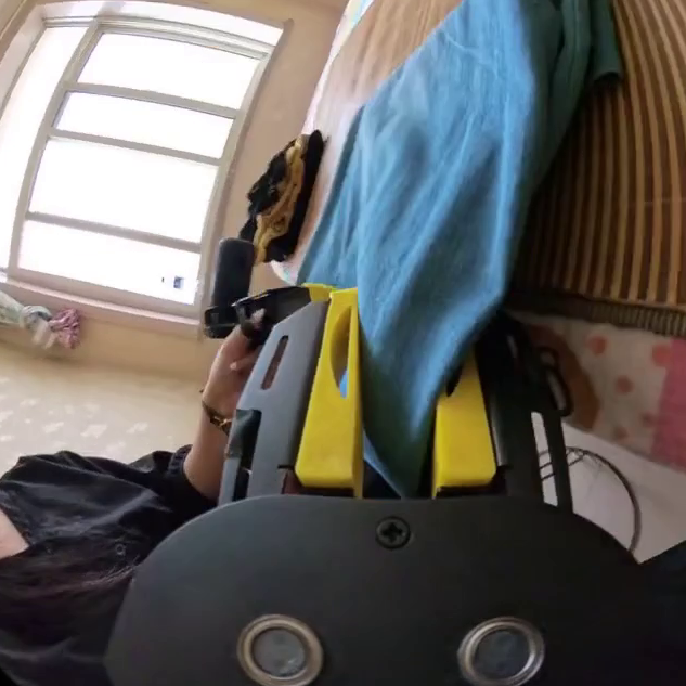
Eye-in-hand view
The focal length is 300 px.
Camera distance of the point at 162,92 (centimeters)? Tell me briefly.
Measured from the camera, the point at 162,92 is 117cm away.
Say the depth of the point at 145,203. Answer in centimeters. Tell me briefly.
The point at 145,203 lies at roughly 135cm from the camera.
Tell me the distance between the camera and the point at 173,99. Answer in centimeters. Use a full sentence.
The range from the camera to the point at 173,99 is 121cm.
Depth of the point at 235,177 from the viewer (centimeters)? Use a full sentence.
From where the picture was taken, the point at 235,177 is about 129cm away.
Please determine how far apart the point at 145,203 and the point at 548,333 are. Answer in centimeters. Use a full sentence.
Measured point to point, the point at 145,203 and the point at 548,333 are 185cm apart.
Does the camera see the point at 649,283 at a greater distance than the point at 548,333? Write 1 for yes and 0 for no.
0
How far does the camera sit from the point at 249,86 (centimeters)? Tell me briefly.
The depth of the point at 249,86 is 129cm.
